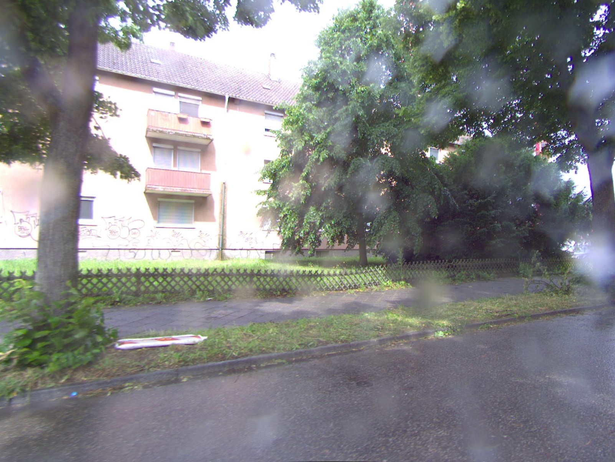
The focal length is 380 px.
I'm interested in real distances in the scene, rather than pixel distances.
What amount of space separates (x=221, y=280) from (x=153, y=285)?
1485 millimetres

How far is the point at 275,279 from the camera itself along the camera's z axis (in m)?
9.79

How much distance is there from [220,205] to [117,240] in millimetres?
5386

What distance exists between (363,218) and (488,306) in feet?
32.6

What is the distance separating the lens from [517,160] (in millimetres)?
18396

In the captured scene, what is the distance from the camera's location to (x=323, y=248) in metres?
25.2

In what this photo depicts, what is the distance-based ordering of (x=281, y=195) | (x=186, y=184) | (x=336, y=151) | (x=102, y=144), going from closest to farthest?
(x=102, y=144) → (x=336, y=151) → (x=281, y=195) → (x=186, y=184)

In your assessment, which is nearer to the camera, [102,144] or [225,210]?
[102,144]

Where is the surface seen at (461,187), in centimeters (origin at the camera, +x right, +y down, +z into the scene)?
(723, -196, 1735)

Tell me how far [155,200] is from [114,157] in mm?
15613

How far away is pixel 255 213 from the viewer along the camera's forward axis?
20.0 m

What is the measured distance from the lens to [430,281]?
464 inches

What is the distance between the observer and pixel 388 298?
8.95 meters

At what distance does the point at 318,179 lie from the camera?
57.1 feet

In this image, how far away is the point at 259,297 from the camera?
9181mm

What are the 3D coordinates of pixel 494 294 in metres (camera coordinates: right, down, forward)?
(4.81, 1.57, 9.40)

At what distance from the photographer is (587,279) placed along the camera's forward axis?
32.5ft

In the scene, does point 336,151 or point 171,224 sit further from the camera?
point 171,224

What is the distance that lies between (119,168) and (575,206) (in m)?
18.7

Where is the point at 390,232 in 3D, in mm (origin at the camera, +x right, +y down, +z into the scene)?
(3027, 54, 13615)

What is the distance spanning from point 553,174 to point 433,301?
44.8 ft

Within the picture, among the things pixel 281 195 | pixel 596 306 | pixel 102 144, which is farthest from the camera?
pixel 281 195

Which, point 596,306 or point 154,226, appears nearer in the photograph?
point 596,306
